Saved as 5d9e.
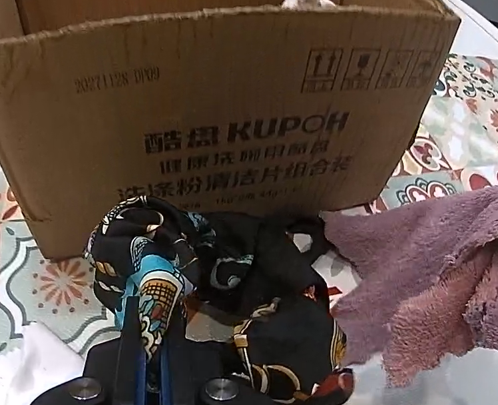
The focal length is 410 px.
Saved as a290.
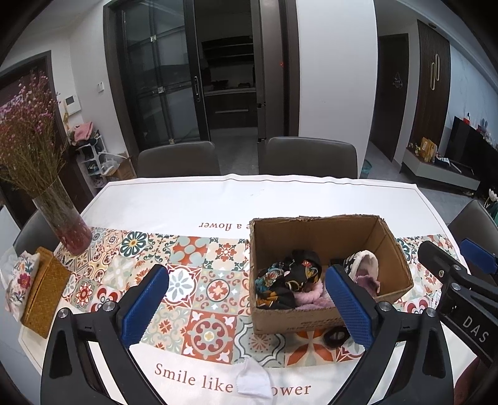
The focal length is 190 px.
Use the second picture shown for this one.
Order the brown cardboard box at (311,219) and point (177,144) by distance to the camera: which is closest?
the brown cardboard box at (311,219)

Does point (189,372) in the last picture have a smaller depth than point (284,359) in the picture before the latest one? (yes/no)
no

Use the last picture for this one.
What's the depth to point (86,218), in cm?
58.2 cm

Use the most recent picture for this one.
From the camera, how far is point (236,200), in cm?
59.2 cm

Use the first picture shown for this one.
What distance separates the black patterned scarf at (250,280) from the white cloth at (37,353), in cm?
11.7 cm

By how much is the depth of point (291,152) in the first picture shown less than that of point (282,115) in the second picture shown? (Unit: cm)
118.7 cm

